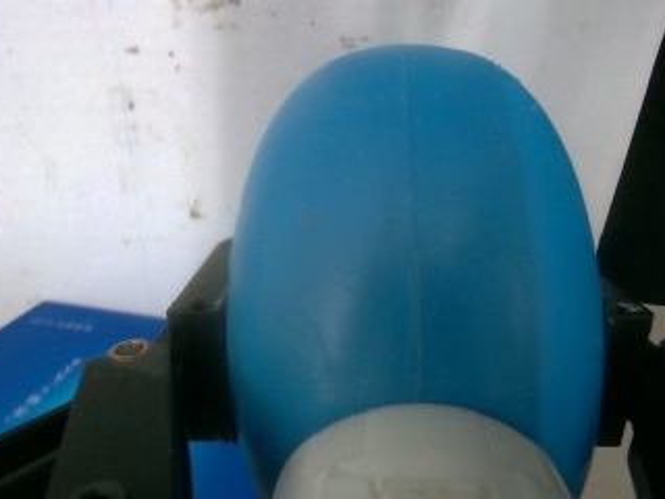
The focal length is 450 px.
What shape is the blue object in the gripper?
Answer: It is a rounded, elongated oval.
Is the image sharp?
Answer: No, it looks somewhat soft and grainy.
Give me the difference in range between the spot at [252, 65] and the bottle at [412, 240], the first being farther. Give it in centimetres. Just the number.
Answer: 18.9
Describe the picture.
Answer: A black gripper holds a smooth blue plastic object with a whitish rounded part at the bottom, in front of a stained white surface with a blue printed item at the left.
